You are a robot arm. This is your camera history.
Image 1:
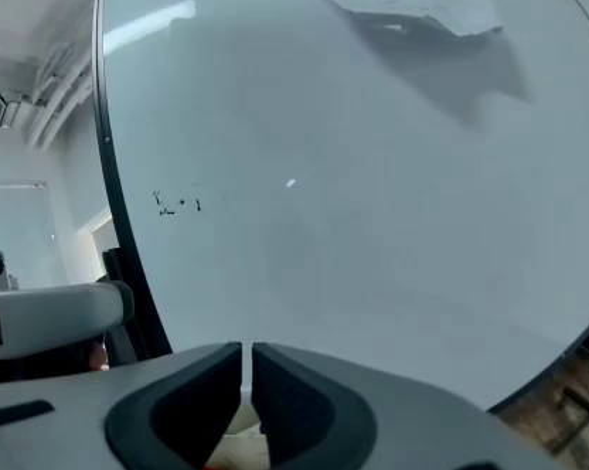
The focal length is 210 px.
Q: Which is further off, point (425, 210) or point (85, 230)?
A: Point (85, 230)
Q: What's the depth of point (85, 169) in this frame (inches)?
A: 56.3 inches
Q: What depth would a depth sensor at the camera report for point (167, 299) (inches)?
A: 6.5 inches
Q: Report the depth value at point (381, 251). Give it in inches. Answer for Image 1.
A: 6.6 inches
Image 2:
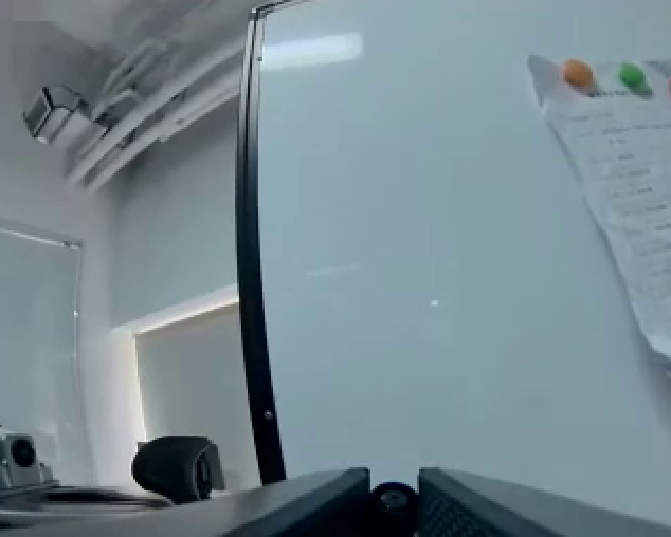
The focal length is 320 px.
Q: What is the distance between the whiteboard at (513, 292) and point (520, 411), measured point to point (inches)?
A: 3.1 inches
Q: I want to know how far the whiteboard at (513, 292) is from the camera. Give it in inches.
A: 7.5 inches
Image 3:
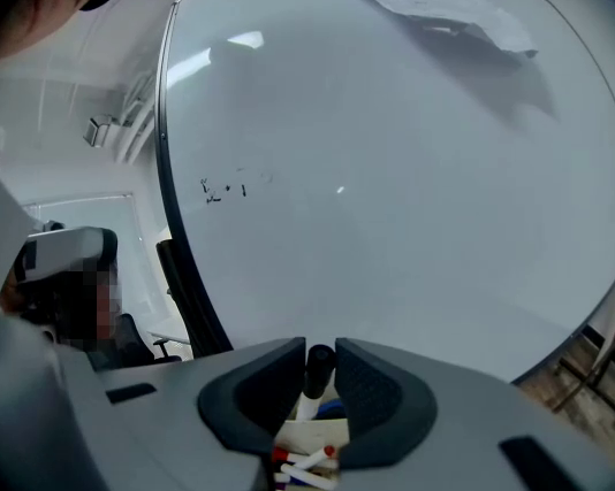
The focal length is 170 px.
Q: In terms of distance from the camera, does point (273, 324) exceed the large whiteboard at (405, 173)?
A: Yes
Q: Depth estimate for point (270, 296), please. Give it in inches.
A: 5.6 inches
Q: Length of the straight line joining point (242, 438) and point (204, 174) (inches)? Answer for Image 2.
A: 62.2 inches
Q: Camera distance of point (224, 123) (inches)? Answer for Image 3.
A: 5.2 inches
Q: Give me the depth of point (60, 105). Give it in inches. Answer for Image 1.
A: 42.2 inches
